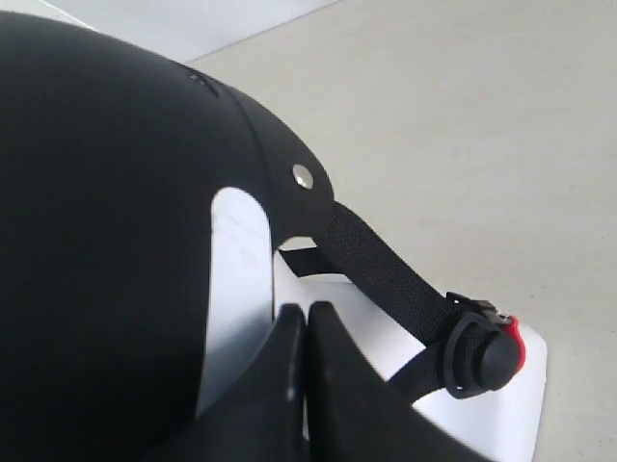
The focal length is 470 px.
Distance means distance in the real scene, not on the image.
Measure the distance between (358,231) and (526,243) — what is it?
23.4 centimetres

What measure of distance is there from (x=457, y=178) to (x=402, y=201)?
5.7 cm

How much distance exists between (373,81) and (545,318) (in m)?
0.309

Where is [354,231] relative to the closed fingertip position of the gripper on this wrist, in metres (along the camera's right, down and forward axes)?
(0.017, -0.025, 0.046)

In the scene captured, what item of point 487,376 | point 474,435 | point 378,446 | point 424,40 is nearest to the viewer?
point 378,446

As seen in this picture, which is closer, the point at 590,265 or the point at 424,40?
the point at 590,265

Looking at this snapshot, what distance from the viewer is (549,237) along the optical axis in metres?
0.341

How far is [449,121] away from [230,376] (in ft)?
1.242

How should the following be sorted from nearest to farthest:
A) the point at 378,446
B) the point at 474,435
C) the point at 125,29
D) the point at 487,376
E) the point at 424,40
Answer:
the point at 378,446, the point at 487,376, the point at 474,435, the point at 424,40, the point at 125,29

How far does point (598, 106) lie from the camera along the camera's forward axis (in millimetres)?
345

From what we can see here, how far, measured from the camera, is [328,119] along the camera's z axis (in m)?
0.565

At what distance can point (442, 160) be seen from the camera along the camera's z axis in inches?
16.90

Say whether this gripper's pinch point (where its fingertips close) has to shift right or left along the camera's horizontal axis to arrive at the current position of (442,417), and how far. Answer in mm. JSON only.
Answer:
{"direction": "right", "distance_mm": 78}

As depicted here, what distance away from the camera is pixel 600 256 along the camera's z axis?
0.315 m

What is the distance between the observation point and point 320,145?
1.839 feet

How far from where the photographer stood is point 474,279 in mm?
372

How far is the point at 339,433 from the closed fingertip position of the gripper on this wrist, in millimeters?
55

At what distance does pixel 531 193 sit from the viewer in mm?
361

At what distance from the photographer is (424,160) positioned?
44.3cm

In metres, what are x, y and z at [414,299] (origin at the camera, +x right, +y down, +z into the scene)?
(0.039, 0.032, 0.174)

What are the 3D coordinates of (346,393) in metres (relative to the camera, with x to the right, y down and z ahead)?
(0.006, 0.030, 0.078)

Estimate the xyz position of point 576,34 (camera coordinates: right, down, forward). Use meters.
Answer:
(0.210, -0.138, 0.373)

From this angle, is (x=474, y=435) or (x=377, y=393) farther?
(x=474, y=435)

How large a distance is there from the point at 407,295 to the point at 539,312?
0.671ft

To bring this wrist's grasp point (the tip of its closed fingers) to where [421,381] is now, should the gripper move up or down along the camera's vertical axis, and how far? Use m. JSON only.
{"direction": "down", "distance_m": 0.030}

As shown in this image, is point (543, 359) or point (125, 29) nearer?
point (543, 359)

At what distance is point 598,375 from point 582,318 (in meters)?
0.036
